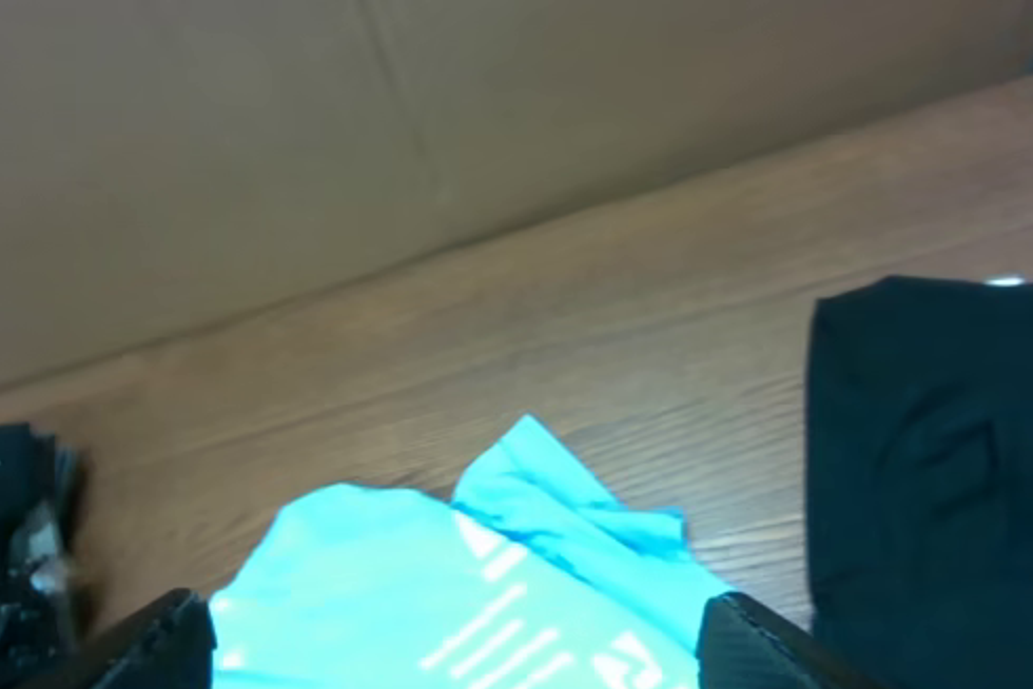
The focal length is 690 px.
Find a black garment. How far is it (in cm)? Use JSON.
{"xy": [972, 378], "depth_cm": 53.7}
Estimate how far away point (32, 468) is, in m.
0.679
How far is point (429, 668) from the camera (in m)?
0.556
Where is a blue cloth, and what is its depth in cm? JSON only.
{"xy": [471, 628], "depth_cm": 56.3}
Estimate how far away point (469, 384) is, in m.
0.682
